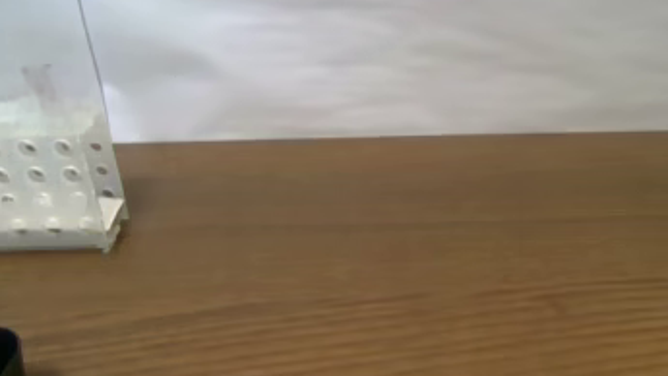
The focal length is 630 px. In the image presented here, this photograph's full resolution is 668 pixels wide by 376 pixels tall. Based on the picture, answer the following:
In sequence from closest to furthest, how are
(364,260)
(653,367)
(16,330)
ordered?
1. (653,367)
2. (16,330)
3. (364,260)

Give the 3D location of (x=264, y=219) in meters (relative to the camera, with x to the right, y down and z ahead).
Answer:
(-0.051, 0.026, 0.505)

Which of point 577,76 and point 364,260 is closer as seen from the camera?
point 364,260

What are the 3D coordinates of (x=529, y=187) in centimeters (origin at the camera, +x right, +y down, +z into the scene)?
(17.1, -0.1, 53.5)

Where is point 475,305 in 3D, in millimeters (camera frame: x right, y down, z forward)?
(92, 76, 398)

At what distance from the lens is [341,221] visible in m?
0.50

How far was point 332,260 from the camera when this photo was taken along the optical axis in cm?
44.9

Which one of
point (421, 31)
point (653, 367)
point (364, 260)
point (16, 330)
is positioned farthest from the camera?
point (421, 31)

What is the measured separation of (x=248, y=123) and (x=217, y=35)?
3.36 inches

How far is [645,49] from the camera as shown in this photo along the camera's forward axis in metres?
0.60

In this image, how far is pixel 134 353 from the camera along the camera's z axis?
37.6cm

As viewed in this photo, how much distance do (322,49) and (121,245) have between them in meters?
0.25

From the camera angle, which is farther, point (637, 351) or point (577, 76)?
point (577, 76)

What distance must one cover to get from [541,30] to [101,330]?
453 millimetres

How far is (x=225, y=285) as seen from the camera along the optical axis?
1.412 ft

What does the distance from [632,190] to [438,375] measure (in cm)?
29.2

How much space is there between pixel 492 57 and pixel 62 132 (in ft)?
1.23

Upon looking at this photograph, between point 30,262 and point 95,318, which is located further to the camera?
point 30,262

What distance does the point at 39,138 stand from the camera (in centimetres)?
43.7

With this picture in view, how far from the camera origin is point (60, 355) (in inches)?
14.89

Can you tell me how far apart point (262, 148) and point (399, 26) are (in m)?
0.17

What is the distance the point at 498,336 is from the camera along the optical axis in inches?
14.55

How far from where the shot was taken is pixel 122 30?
596mm
